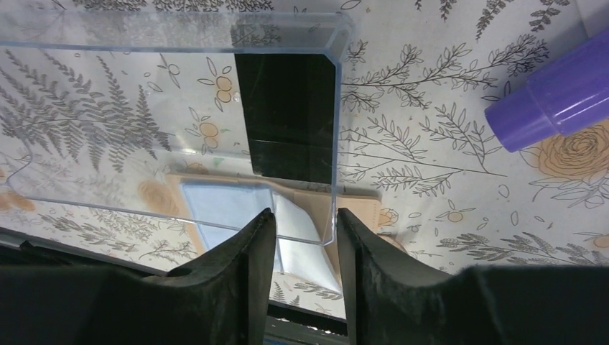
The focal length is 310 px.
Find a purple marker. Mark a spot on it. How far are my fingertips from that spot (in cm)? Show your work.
Where the fingertips would meet: at (305, 214), depth ~ 14.9 cm
Purple marker: at (559, 104), depth ~ 12.4 cm
Ahead = object depth - fingertip depth = 12.4 - 14.9 = -2.5 cm
Right of the fingertips ~ 10.2 cm
Down from the fingertips ~ -4.7 cm
Distance = sqrt(ahead**2 + right**2 + down**2) = sqrt((-2.5)**2 + 10.2**2 + (-4.7)**2) = 11.5 cm
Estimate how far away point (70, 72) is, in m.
0.201
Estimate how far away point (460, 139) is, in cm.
17.1
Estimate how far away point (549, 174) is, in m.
0.172
